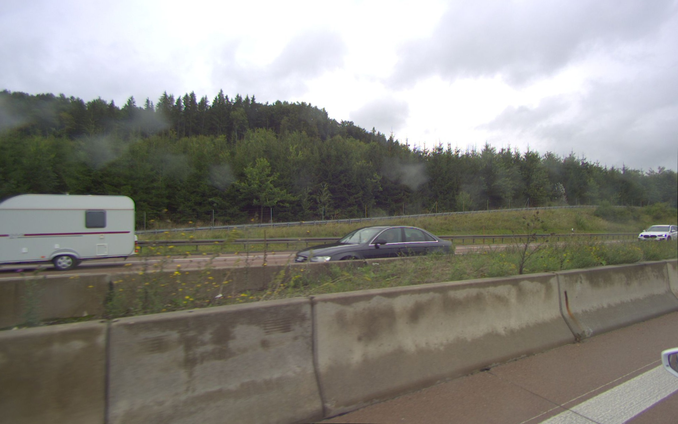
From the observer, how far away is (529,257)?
490 centimetres

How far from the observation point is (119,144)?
117ft

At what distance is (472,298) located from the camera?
372 cm

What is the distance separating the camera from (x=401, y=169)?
153ft

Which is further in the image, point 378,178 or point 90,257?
point 378,178

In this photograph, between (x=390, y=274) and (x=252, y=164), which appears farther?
(x=252, y=164)

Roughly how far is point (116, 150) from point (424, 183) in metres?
37.3

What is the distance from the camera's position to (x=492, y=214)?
140 ft

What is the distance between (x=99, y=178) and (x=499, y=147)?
200 feet

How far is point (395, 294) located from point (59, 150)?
5118 centimetres

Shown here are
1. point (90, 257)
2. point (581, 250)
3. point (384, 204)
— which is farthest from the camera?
point (384, 204)

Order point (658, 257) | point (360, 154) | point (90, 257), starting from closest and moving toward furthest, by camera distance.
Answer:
point (658, 257), point (90, 257), point (360, 154)

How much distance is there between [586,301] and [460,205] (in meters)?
46.9

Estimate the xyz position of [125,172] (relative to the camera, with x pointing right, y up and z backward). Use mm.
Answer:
(-20444, 3828, -32898)

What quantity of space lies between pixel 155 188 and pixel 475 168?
147 feet

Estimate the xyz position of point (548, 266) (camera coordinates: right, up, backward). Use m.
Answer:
(2.85, -0.69, -4.79)

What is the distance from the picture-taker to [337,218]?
34430 mm

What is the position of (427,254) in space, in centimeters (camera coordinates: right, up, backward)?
(151, -67, -608)

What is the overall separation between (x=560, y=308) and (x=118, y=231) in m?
13.1

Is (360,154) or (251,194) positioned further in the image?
(360,154)

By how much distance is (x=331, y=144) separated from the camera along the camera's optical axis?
41.1m

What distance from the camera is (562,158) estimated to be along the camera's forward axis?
79.1m

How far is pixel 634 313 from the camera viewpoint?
521 cm
